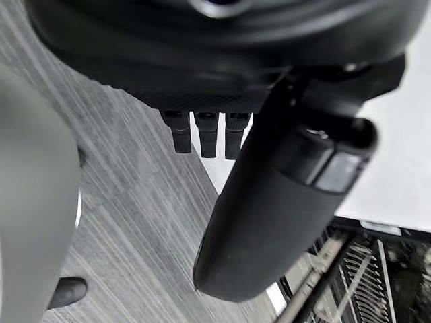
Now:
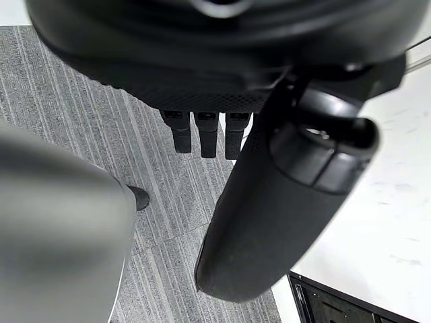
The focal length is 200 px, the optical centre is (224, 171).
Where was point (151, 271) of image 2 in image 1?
[109, 225]
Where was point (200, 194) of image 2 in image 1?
[144, 143]
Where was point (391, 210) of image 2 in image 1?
hidden
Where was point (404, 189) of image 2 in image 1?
hidden
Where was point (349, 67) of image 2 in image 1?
on the gripper
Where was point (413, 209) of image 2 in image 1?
hidden
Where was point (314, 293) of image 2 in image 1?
hidden
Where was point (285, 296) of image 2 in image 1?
hidden
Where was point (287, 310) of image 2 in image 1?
hidden
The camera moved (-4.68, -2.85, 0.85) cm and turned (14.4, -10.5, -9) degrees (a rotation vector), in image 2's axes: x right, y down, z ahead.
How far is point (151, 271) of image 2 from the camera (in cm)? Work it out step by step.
Same point in image 1: (109, 225)
Lens distortion: small
With the camera's turn undone = (109, 225) rotated by (-14.4, 10.5, 9) degrees = (135, 259)
Parallax in x = 135 - 151 = -16 px
Pixels from centre = 135 - 224 = -89 px
Depth = (focal length · move right - pixels from centre · move ahead) / parallax = (200 · (-4.68) - (-89) · 0.85) / (-16) = (-936 - (-75.65)) / (-16) = -860.35 / (-16) = 53.8 cm
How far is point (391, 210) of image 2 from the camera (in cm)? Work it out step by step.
Same point in image 1: hidden, so can't triangulate
Estimated depth ≈ 31.2 cm
